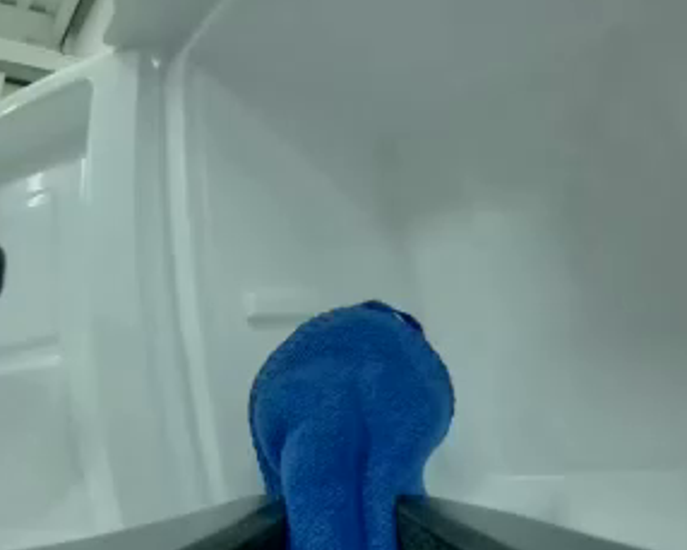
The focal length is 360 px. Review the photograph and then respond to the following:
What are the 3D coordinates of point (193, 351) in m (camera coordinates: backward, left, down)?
(-0.152, 0.067, 0.033)

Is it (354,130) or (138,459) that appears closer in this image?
(138,459)

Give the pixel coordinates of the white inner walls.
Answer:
[647, 246]

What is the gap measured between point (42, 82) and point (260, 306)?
212 mm

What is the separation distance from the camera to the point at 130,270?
0.513ft

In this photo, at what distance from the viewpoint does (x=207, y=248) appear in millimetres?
165

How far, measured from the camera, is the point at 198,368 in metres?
0.149

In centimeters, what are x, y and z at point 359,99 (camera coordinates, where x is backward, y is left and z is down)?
(-22.9, -1.0, -11.5)

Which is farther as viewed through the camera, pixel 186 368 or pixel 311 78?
pixel 311 78

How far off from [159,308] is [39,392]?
0.129 metres

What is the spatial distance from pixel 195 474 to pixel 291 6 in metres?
0.229

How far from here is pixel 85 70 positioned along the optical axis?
0.608ft

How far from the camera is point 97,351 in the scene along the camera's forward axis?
15.1cm

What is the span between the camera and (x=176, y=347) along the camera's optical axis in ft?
0.502

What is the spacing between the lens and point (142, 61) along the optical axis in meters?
0.185

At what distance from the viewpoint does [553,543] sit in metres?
0.061

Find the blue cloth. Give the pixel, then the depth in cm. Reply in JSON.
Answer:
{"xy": [347, 534], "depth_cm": 8.6}

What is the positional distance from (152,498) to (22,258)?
7.29 inches
